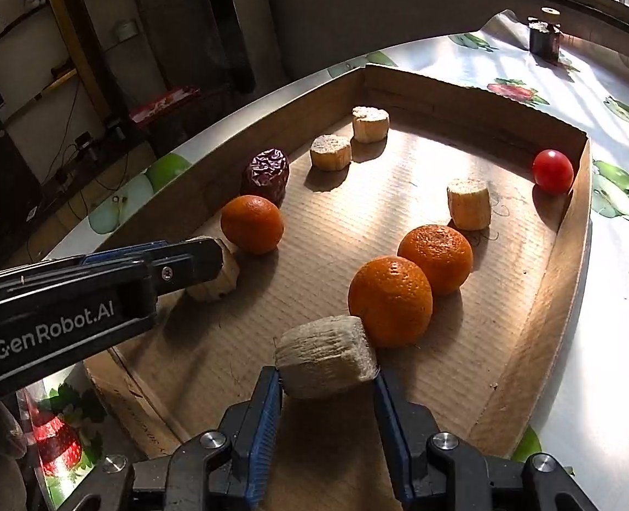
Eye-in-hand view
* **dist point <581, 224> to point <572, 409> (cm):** 8.8
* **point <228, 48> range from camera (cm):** 153.7
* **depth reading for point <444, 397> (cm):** 11.9
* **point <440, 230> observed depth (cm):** 14.0
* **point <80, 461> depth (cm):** 11.3
